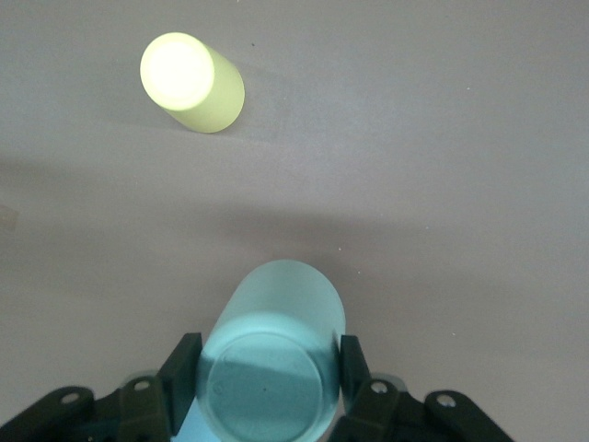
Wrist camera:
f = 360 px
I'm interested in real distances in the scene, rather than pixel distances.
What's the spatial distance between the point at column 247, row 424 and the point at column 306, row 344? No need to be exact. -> Just about 4 cm.
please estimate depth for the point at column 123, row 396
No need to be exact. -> It's about 11 cm away.
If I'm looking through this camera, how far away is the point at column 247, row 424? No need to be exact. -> About 13 cm.
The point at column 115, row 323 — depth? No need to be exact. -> It's about 38 cm away.
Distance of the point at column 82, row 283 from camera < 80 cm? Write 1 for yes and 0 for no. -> 1
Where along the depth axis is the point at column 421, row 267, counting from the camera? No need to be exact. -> Roughly 37 cm.
